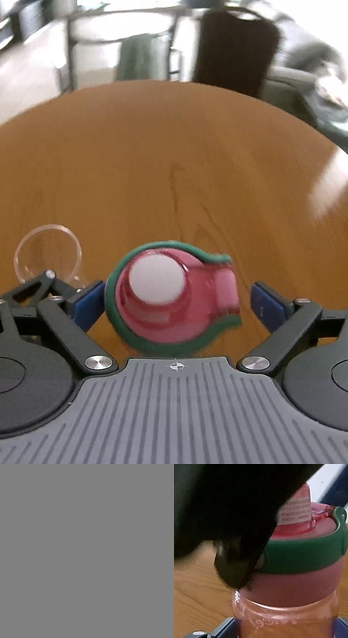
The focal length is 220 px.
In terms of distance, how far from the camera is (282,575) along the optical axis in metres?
0.109

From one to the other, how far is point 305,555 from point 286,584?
1.9 cm

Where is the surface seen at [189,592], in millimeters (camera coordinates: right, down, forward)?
(-125, 70, 371)

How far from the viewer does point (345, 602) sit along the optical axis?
12.52 inches

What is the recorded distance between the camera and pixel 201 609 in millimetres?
327

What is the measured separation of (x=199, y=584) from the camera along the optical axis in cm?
39.4

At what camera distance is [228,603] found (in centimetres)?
34.0

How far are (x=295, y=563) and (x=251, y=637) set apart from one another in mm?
61

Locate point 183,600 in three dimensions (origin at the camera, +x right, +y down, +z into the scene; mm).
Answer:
(-131, 79, 352)

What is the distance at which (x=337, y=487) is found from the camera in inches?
5.52

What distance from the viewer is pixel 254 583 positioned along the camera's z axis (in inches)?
4.58

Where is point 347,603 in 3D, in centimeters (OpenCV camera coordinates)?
(13.1, 8.0, 31.5)

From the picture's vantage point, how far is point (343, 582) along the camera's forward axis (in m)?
0.368

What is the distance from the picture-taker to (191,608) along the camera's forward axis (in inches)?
13.05
